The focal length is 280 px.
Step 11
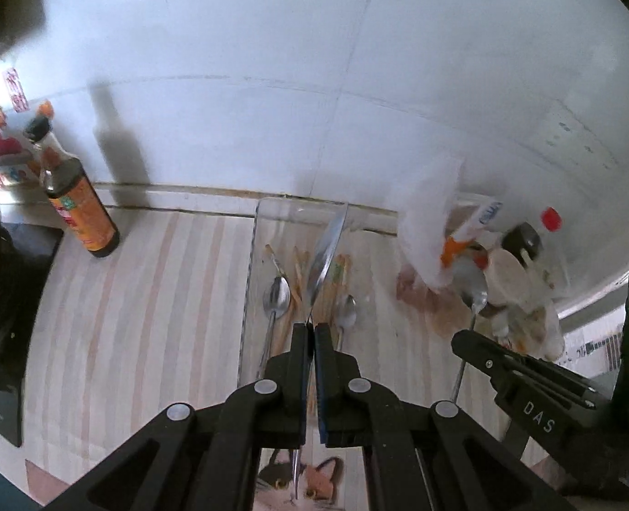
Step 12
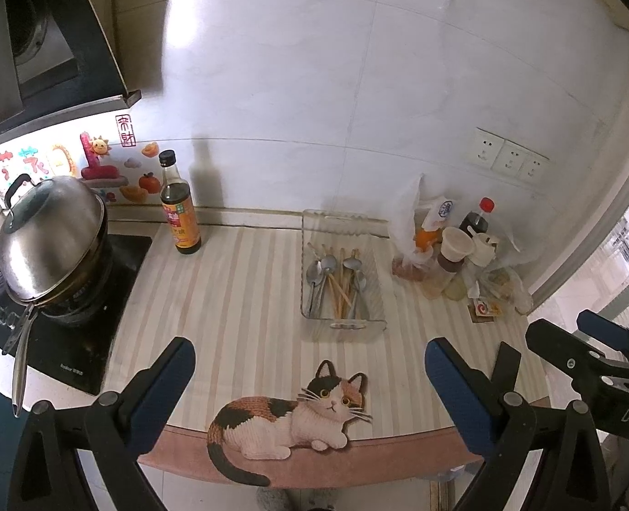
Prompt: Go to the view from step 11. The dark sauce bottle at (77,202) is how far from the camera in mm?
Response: 249 mm

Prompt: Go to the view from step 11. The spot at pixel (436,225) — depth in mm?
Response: 337 mm

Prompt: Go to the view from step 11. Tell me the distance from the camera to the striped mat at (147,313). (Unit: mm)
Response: 332 mm

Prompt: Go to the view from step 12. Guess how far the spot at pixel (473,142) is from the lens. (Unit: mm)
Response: 496 mm

